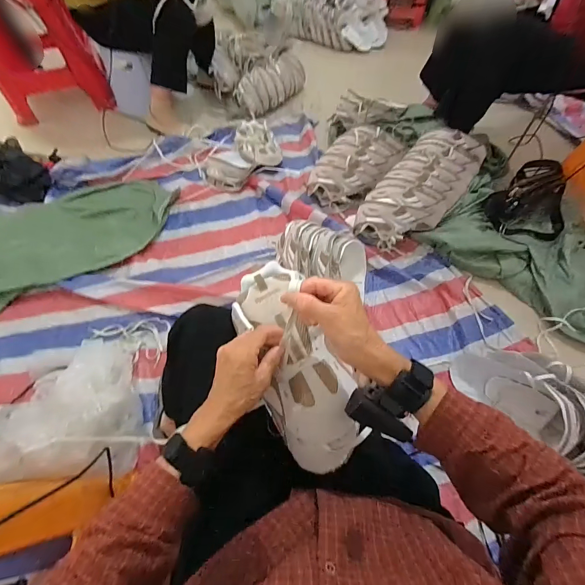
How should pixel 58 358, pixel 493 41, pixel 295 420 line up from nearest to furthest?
pixel 295 420
pixel 58 358
pixel 493 41

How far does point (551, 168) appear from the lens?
96.8 centimetres

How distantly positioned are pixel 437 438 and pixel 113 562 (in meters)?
0.296

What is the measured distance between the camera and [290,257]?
857mm

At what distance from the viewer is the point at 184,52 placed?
3.864 ft

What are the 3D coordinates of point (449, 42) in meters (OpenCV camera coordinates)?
(0.542, -0.862, 1.037)

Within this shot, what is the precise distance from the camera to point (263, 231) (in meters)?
1.039

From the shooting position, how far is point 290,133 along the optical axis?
1283 mm

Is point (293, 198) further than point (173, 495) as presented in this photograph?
Yes

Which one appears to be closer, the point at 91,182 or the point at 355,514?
the point at 355,514

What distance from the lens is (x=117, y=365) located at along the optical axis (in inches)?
30.74

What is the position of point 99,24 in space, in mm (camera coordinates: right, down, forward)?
(-681, -954, 1136)

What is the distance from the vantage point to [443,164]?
0.981 metres

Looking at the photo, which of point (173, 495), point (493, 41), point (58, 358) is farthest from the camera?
point (493, 41)

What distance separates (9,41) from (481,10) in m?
1.652

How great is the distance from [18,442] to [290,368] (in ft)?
1.655

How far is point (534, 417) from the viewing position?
0.681 meters

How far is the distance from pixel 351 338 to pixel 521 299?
0.821 metres

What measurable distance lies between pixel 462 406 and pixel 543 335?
0.747 m

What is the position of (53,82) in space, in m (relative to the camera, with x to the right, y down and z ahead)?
(-0.952, -0.845, 1.296)

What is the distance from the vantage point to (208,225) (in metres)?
1.060

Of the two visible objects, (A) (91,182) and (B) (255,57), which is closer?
(A) (91,182)

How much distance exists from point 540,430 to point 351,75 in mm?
1605
